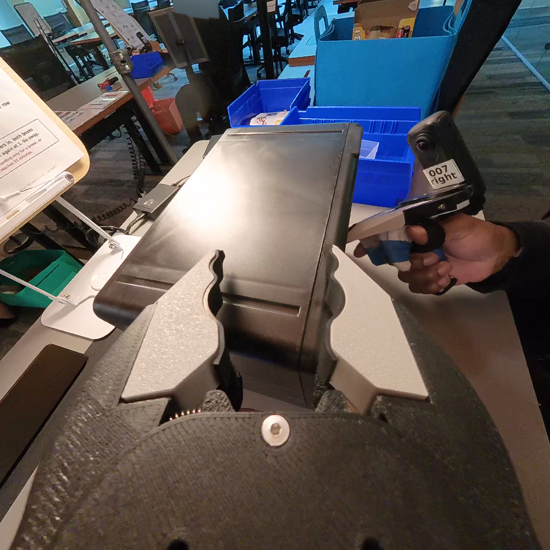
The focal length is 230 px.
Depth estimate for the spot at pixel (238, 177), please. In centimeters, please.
around 22.0 centimeters
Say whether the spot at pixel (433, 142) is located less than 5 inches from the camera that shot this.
no
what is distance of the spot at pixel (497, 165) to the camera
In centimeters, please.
around 174.9 centimeters
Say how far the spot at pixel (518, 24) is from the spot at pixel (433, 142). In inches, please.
around 229.8 inches
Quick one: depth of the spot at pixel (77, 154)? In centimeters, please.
around 40.5 centimeters
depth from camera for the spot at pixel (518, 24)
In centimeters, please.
around 340.4 centimeters
